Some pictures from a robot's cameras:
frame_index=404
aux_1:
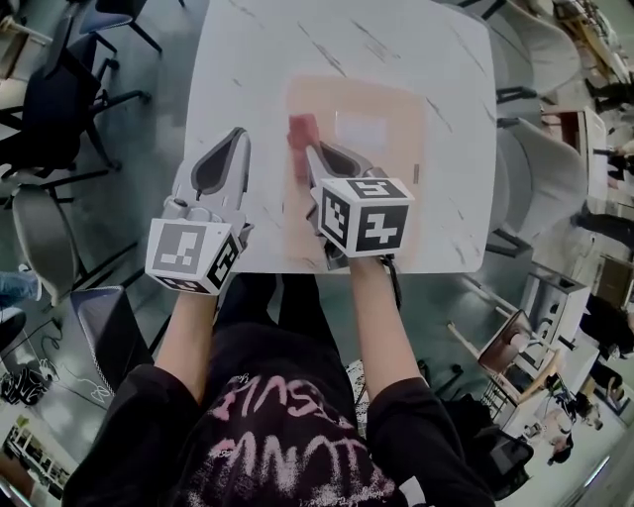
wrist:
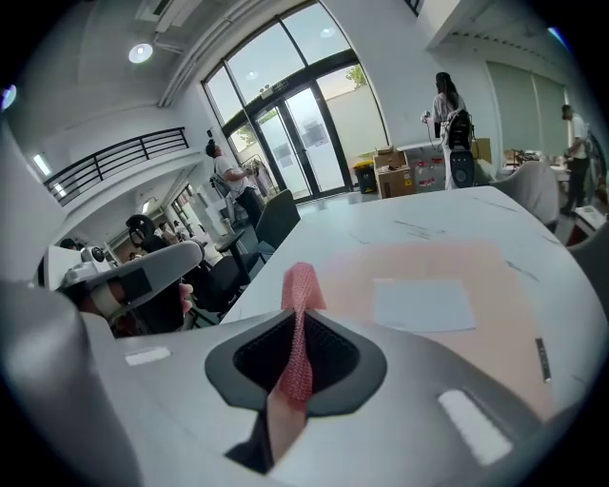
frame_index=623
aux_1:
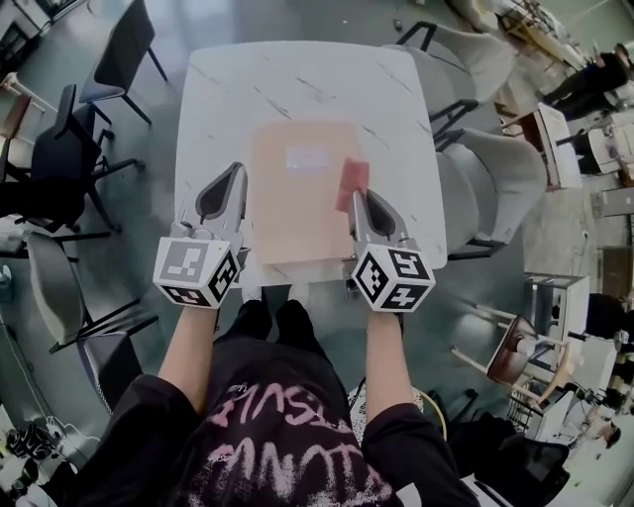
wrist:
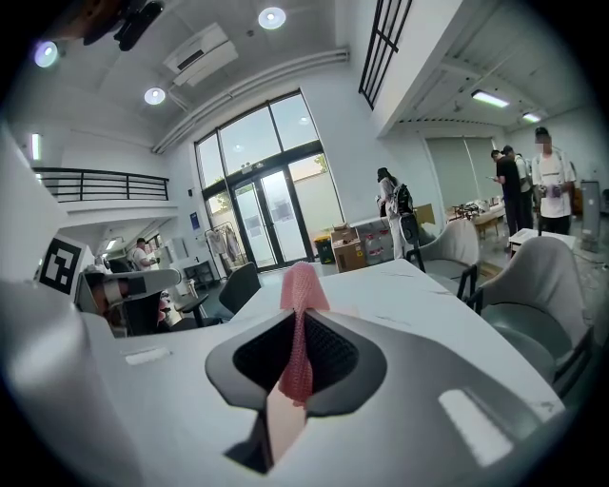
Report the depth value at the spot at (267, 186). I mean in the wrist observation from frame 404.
roughly 3.03 metres
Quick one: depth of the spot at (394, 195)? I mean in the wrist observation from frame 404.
roughly 1.76 metres
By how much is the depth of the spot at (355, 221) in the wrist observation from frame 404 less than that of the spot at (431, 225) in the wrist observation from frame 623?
1.96 metres
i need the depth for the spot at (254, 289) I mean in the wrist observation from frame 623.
roughly 1.18 metres
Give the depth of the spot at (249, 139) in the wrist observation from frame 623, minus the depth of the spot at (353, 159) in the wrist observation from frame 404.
0.61 metres
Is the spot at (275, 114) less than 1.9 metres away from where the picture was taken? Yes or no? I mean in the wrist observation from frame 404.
no
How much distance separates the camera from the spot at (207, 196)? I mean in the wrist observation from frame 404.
roughly 4.04 metres
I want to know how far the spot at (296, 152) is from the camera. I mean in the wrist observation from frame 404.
roughly 2.81 metres
